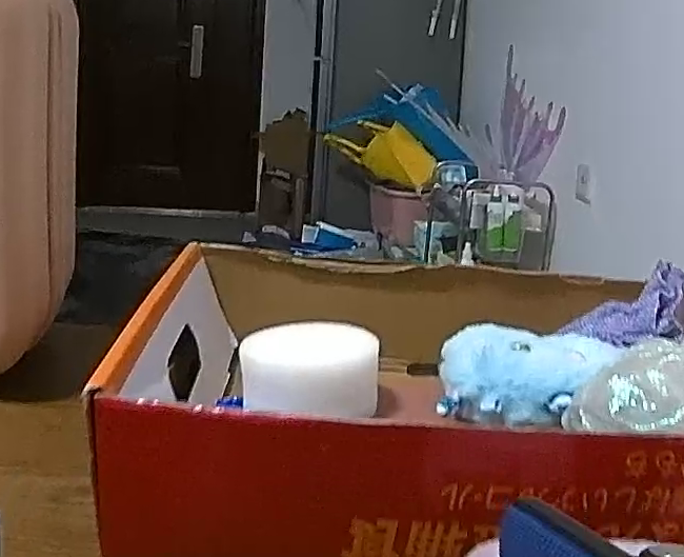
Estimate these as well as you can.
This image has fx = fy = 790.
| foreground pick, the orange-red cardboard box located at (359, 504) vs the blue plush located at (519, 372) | The orange-red cardboard box |
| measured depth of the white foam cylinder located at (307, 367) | 31.5 centimeters |
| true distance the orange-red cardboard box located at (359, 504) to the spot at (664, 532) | 11.4 centimeters |
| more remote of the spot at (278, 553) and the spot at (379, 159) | The spot at (379, 159) |
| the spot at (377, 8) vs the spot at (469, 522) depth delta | 257.6 centimeters |
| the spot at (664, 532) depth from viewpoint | 25.8 centimeters |
